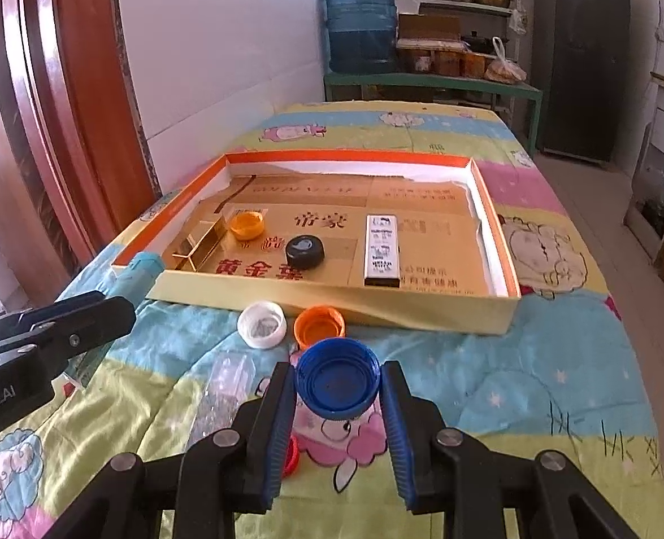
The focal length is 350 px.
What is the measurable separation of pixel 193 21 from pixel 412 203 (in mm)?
452

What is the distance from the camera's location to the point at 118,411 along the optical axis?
0.582 ft

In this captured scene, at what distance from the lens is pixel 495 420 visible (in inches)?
6.33

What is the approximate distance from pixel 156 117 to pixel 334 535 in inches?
19.27

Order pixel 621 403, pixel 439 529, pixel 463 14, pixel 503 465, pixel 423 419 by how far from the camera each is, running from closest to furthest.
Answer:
pixel 503 465 → pixel 423 419 → pixel 439 529 → pixel 621 403 → pixel 463 14

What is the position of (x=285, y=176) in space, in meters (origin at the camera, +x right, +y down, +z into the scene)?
(-0.057, -0.113, 0.411)

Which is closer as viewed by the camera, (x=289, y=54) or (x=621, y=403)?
(x=621, y=403)

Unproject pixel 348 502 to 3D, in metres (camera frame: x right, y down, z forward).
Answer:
(0.007, 0.109, 0.136)

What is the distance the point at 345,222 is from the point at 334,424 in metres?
0.187

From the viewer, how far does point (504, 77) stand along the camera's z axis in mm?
1022

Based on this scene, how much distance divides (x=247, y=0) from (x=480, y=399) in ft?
2.569

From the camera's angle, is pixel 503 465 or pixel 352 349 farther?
pixel 352 349

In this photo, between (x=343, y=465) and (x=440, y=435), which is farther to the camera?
(x=343, y=465)

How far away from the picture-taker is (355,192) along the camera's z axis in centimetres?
36.4

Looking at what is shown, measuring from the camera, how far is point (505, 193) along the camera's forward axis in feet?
1.175

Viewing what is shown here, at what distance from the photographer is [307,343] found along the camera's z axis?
21.1 centimetres

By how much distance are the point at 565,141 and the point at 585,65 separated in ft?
1.837

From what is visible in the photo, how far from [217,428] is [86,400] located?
11.6 cm

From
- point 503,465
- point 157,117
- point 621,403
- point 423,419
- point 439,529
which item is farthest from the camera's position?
point 157,117

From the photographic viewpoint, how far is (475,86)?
1.052 meters

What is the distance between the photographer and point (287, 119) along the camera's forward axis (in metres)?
0.659

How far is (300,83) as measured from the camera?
919 mm

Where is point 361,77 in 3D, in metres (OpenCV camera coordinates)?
(0.106, -0.708, 1.135)
